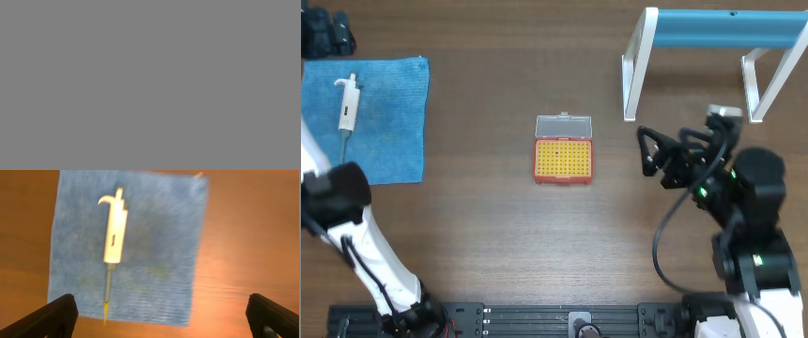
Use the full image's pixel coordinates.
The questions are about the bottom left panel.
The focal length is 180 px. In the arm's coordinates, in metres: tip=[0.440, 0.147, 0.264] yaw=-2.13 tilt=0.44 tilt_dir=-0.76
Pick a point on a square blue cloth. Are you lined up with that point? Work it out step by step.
Square blue cloth: pixel (161, 249)
Where the gripper would land: (153, 250)
Error right in the picture ~ 0.016 m
Error up in the picture ~ 0.003 m
Picture right, in the arm's axes = (cos(yaw), sin(yaw)) = (cos(-2.13), sin(-2.13)) = (-0.531, -0.848)
Picture up, in the arm's axes = (-sin(yaw), cos(yaw)) = (0.848, -0.531)
Move = error right * picture right + error up * picture up = 0.016 * (-0.531, -0.848) + 0.003 * (0.848, -0.531) = (-0.006, -0.015) m
New position = tip + move = (0.440, 0.147) + (-0.006, -0.015) = (0.434, 0.132) m
Length of the move = sqrt((-0.006)**2 + (-0.015)**2) = 0.016 m
Lined up (within 0.02 m)? 0.016 < 0.02, so yes
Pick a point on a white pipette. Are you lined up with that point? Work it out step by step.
White pipette: pixel (114, 237)
Where the gripper would land: (153, 250)
Error right in the picture ~ -0.072 m
Error up in the picture ~ 0.027 m
Picture right, in the arm's axes = (cos(yaw), sin(yaw)) = (cos(-2.13), sin(-2.13)) = (-0.531, -0.848)
Picture up, in the arm's axes = (-sin(yaw), cos(yaw)) = (0.848, -0.531)
Move = error right * picture right + error up * picture up = -0.072 * (-0.531, -0.848) + 0.027 * (0.848, -0.531) = (0.061, 0.047) m
New position = tip + move = (0.440, 0.147) + (0.061, 0.047) = (0.501, 0.194) m
Length of the move = sqrt(0.061**2 + 0.047**2) = 0.077 m
Lined up (within 0.02 m)? 0.077 >= 0.02, so no
